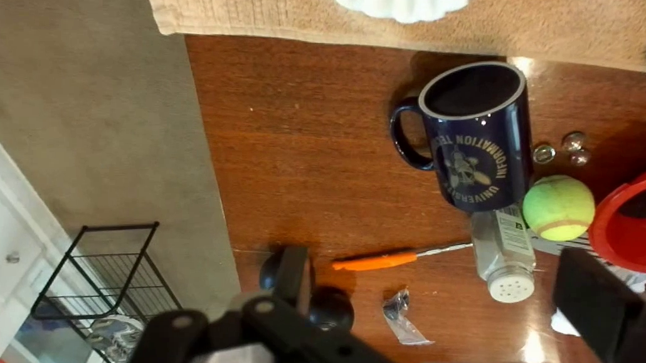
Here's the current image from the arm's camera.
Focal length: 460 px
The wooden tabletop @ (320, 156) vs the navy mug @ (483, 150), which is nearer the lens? The navy mug
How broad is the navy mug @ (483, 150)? 0.122 m
